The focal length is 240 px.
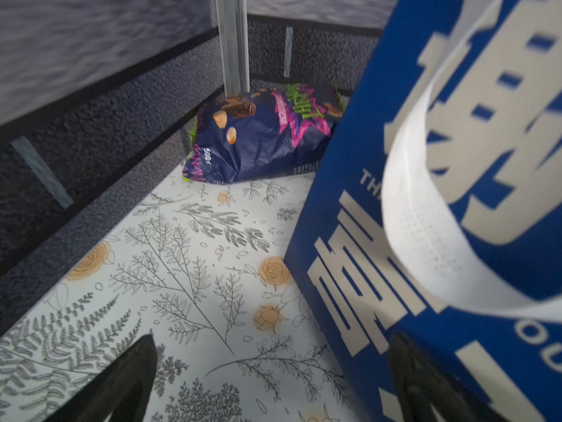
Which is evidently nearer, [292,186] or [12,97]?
[12,97]

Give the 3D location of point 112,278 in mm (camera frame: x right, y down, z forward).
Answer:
(-146, 55, 197)

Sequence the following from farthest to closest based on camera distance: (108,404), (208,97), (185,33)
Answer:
1. (208,97)
2. (185,33)
3. (108,404)

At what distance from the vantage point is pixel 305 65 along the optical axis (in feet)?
1.327

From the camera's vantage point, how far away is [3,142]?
0.167 metres

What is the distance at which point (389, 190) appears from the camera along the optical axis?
7.8 centimetres

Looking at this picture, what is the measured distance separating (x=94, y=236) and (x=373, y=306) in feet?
0.974

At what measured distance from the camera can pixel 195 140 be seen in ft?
0.865

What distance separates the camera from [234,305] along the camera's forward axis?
0.625 ft

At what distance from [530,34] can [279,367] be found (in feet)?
0.625

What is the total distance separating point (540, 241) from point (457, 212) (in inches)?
0.84

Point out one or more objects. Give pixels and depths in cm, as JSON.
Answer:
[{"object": "dark snack bag", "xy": [257, 138], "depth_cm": 26.5}]

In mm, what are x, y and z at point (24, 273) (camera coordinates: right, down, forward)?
(-235, 53, 204)

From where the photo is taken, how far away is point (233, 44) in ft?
1.283

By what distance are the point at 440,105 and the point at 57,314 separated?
0.272 m

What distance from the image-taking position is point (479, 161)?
0.084m

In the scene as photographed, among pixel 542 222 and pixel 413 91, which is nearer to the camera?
pixel 542 222

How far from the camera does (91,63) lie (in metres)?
0.211
